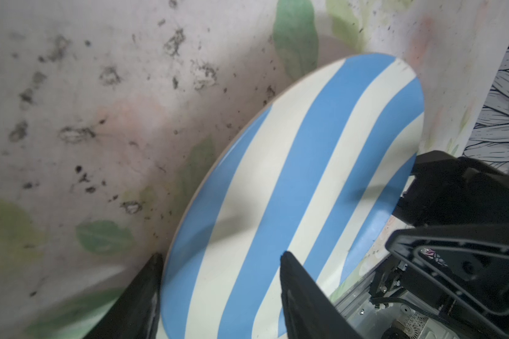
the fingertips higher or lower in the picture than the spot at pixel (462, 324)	higher
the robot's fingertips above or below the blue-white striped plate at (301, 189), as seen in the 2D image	below
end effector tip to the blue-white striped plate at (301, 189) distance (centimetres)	5.7
